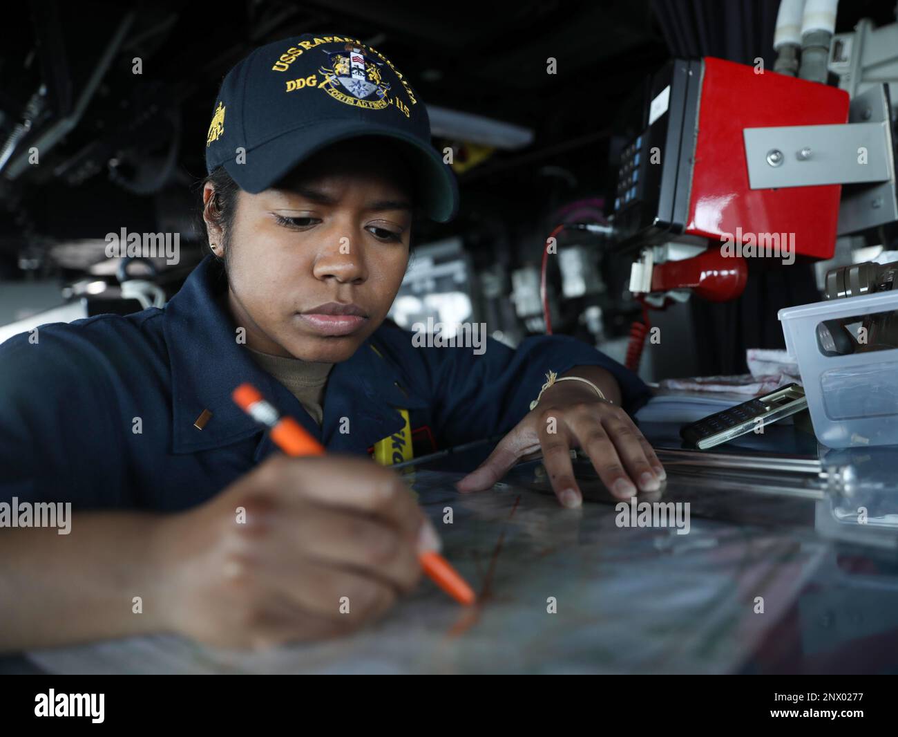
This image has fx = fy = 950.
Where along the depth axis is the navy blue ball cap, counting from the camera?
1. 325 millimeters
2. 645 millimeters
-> 2
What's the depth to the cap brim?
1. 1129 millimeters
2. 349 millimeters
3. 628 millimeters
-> 3
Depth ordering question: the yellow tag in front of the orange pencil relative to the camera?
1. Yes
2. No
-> 2
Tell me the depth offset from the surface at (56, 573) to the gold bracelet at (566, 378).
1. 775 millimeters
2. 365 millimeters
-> 2
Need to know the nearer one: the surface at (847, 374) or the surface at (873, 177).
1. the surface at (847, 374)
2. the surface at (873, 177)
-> 1
